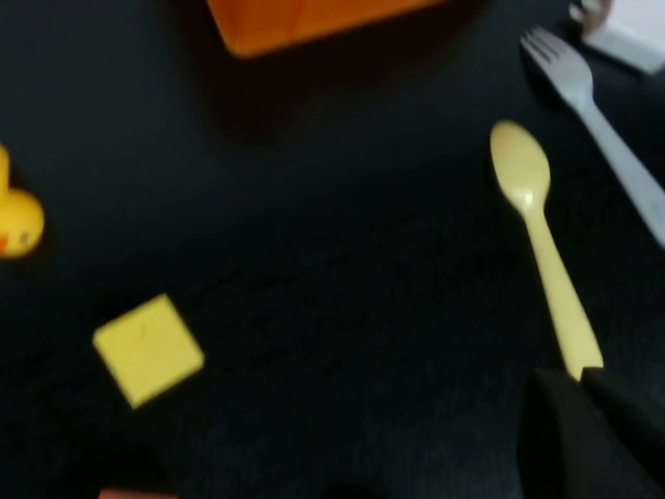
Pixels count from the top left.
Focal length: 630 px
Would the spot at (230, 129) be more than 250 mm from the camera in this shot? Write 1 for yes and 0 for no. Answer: 1
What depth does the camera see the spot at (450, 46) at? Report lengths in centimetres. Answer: 39.8 cm
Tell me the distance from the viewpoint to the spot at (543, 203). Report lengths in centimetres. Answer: 38.7 cm
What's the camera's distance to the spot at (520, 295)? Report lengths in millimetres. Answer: 375 mm
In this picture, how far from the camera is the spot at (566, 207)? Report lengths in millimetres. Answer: 394 mm
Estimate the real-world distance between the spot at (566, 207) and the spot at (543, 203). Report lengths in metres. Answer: 0.018 m
